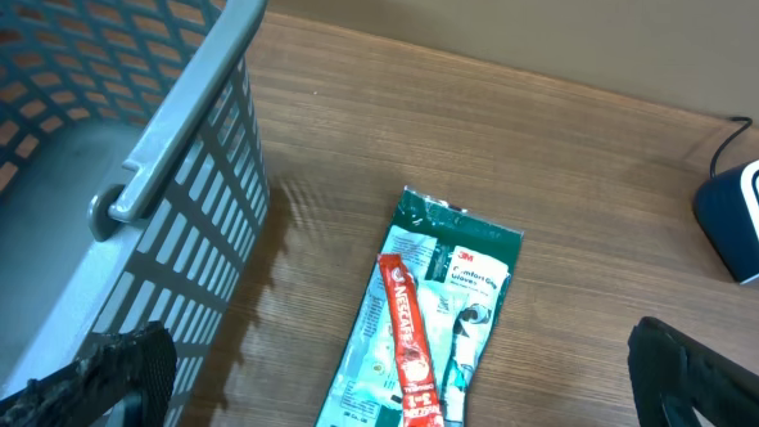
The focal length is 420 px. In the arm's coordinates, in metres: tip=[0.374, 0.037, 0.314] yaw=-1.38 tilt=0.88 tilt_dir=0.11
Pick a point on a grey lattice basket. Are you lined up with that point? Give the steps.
Grey lattice basket: pixel (135, 184)
Going straight down, the gripper lands at: (377, 371)
Error right in the picture ≈ -0.096 m
Error up in the picture ≈ 0.056 m
Picture right, in the arm's axes = (cos(yaw), sin(yaw)) = (cos(-1.38), sin(-1.38)) = (0.190, -0.982)
Picture up, in the arm's axes = (-sin(yaw), cos(yaw)) = (0.982, 0.190)
Move = error right × picture right + error up × picture up = -0.096 × (0.190, -0.982) + 0.056 × (0.982, 0.190) = (0.037, 0.105) m
Target = tip + move = (0.374, 0.037) + (0.037, 0.105) = (0.411, 0.142) m
Length of the move = √(0.037² + 0.105²) = 0.111 m
Lined up (within 0.02 m)? 0.111 ≥ 0.02, so no
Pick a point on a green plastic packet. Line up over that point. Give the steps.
Green plastic packet: pixel (457, 248)
Going straight down, the gripper lands at: (377, 371)
Error right in the picture ≈ 0.078 m
Error up in the picture ≈ 0.119 m
Picture right, in the arm's axes = (cos(yaw), sin(yaw)) = (cos(-1.38), sin(-1.38)) = (0.190, -0.982)
Picture up, in the arm's axes = (-sin(yaw), cos(yaw)) = (0.982, 0.190)
Move = error right × picture right + error up × picture up = 0.078 × (0.190, -0.982) + 0.119 × (0.982, 0.190) = (0.132, -0.054) m
Target = tip + move = (0.374, 0.037) + (0.132, -0.054) = (0.506, -0.017) m
Length of the move = √(0.132² + (-0.054)²) = 0.143 m
Lined up before moving (within 0.02 m)? 0.143 ≥ 0.02, so no
